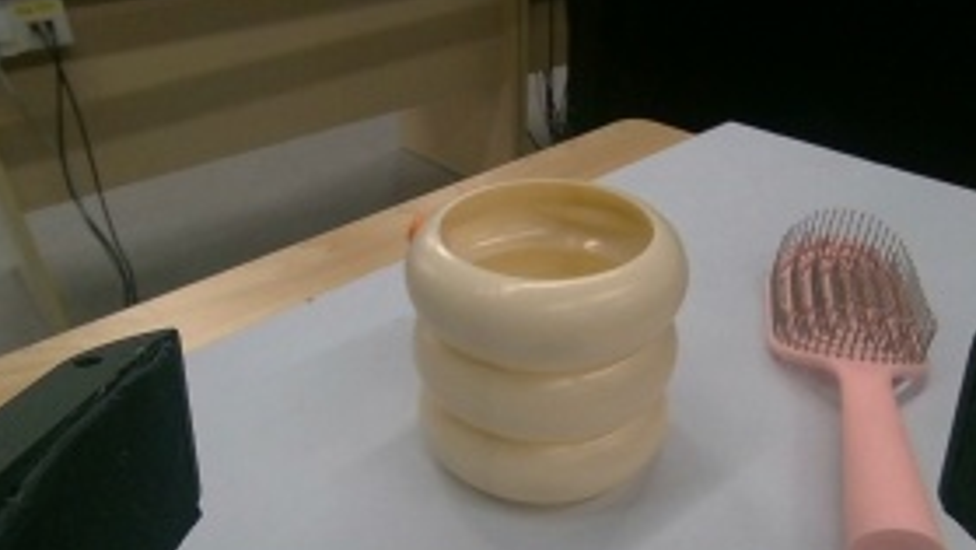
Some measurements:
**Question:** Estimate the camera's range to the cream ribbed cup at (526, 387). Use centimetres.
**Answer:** 26.3

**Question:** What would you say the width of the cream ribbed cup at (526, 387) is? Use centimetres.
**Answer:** 9.5

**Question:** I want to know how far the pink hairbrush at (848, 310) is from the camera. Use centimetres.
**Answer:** 37.2

